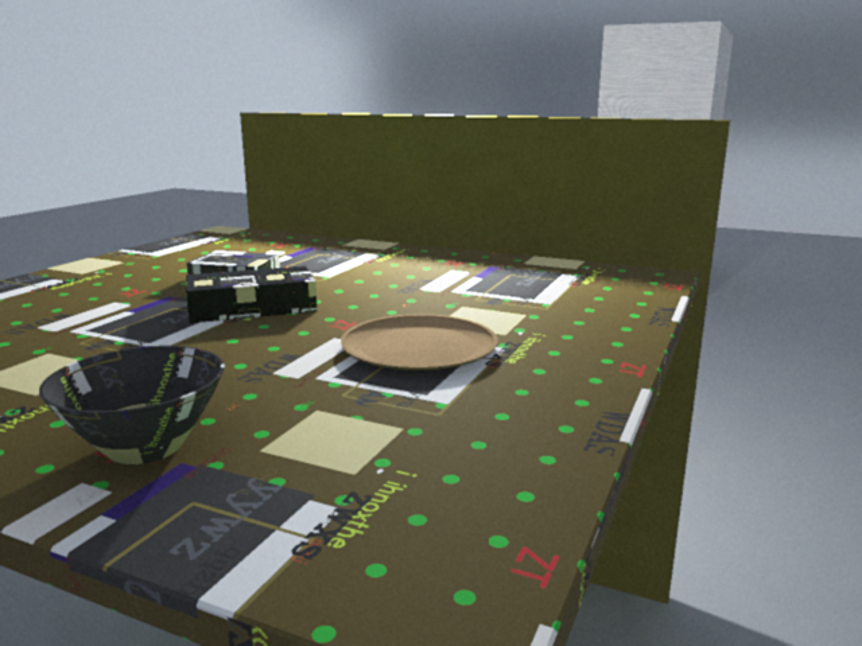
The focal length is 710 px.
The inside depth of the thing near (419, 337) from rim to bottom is 8 millimetres.
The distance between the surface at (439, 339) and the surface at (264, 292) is 219 millimetres.
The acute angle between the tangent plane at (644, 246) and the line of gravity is 0°.
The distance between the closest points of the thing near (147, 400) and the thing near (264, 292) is 232 millimetres.
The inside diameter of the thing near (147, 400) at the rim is 117 millimetres.
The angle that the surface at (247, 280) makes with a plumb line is 89°.
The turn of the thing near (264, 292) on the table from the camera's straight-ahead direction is 72°.
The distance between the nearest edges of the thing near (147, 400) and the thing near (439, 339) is 154 millimetres.
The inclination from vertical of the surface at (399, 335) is 90°.
